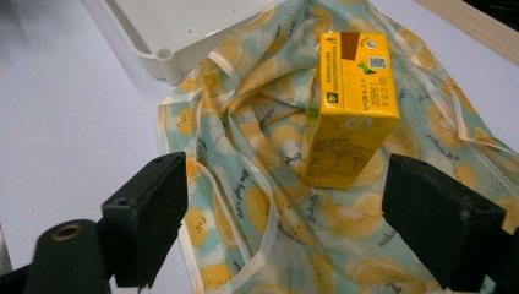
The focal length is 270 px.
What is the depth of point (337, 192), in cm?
22.4
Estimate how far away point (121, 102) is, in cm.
27.4
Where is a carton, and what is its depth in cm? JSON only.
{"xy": [354, 115], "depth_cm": 13.6}
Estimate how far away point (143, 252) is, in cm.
6.6
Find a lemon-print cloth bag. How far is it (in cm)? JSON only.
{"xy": [279, 235], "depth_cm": 15.6}
